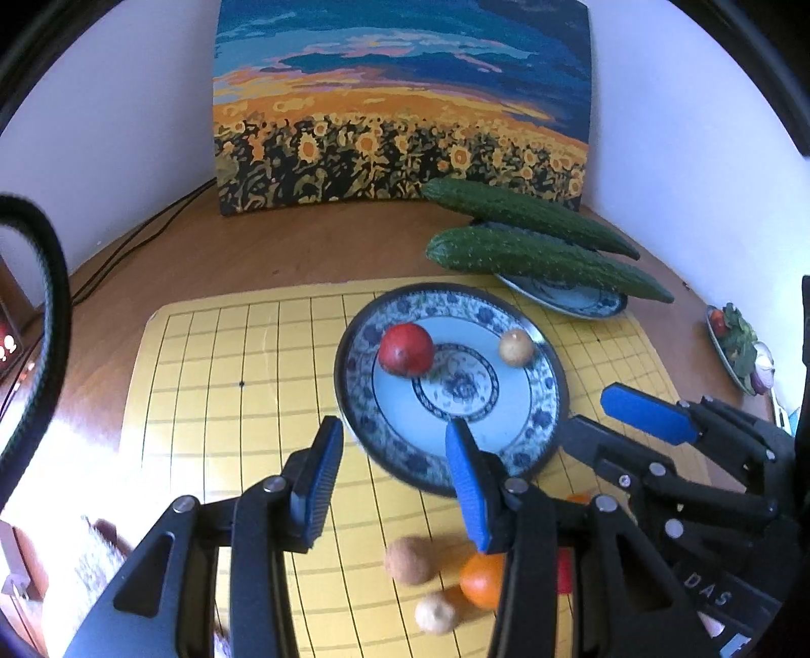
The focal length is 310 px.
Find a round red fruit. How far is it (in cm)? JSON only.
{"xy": [406, 349], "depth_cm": 16.6}
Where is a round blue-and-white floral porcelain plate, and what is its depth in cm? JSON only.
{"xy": [543, 419], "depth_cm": 17.3}
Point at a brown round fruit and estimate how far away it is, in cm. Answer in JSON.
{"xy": [408, 559], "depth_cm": 10.9}
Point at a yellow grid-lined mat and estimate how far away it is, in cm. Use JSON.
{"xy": [229, 384], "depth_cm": 17.3}
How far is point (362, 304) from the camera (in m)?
0.22
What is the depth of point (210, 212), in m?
0.29
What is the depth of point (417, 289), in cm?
21.7
